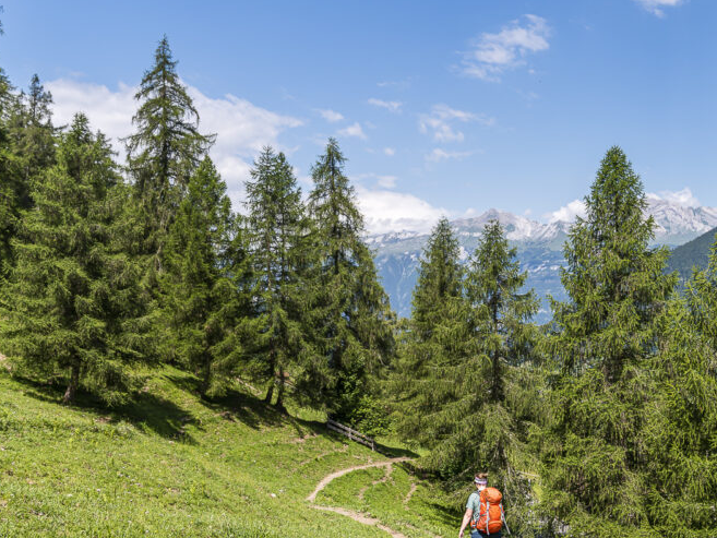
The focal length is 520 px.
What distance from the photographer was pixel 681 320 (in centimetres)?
1832

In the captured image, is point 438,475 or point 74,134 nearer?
point 74,134

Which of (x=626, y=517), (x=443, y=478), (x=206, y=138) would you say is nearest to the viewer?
(x=626, y=517)

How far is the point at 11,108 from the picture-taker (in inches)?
2142

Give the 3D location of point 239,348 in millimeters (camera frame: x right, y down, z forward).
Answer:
(-6946, 5021, 32744)

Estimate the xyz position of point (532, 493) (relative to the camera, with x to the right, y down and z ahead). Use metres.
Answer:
(9.07, 11.69, 25.14)

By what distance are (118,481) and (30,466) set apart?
88.0 inches

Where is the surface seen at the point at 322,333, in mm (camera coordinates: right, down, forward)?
(-2200, 4632, 36549)

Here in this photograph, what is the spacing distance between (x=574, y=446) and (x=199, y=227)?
83.4ft

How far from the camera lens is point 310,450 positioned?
3243 cm

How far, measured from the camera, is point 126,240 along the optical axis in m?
25.4

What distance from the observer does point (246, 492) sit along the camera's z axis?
18816 mm

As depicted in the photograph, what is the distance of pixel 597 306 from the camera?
21081mm

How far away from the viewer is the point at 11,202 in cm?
3428

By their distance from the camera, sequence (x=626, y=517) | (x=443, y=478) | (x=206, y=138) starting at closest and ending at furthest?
(x=626, y=517)
(x=443, y=478)
(x=206, y=138)

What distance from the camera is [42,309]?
2356cm

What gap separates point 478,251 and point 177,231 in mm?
19747

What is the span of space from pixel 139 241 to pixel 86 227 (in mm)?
14543

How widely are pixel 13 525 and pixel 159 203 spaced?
3365 cm

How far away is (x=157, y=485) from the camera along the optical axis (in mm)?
15789

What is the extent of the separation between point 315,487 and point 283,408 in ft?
31.4

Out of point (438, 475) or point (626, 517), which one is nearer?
point (626, 517)

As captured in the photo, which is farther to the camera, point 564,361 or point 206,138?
point 206,138
